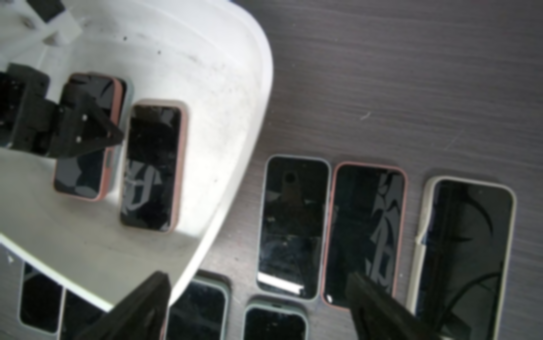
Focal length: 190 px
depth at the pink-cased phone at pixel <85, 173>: 24.2 cm
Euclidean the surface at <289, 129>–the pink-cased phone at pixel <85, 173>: 26.3 cm
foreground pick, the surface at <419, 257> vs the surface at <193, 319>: the surface at <419, 257>
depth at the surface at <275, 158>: 21.9 cm
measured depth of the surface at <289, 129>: 22.6 cm
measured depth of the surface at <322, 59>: 22.2 cm
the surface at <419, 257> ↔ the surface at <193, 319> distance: 26.5 cm
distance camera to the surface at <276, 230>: 21.7 cm
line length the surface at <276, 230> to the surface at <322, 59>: 19.3 cm
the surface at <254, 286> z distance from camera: 22.9 cm
